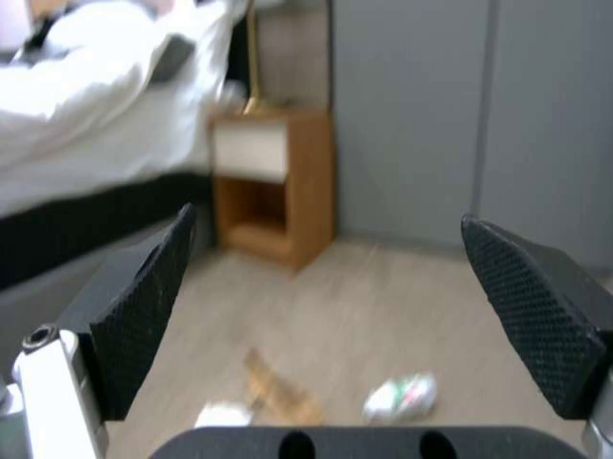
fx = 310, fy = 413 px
closest to cam between the bottle at column 401, row 396 and the surface at column 394, row 43? Answer in JSON.
=> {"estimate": "bottle at column 401, row 396"}
Please give distance of the bottle at column 401, row 396 from the surface at column 456, row 333. In cm, please. Answer in JSON.
=> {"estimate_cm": 28.3}
How far from the surface at column 32, row 196 is the surface at column 598, row 238, in cm? Answer in JSON.
=> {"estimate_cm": 151.4}
What depth does the camera see the surface at column 383, row 360 at, in cm? Answer in JSON.
=> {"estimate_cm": 69.3}
Q: distance between the surface at column 375, row 117 and the surface at column 383, row 360, in cm? Answer in JSON.
=> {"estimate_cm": 69.0}
Give the depth of the surface at column 598, row 238 relative to the camera. In cm, please. Answer in JSON.
=> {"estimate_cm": 92.8}
distance from the surface at column 394, row 43 to the surface at column 50, row 195, in cm? Answer in JSON.
=> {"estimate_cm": 103.9}
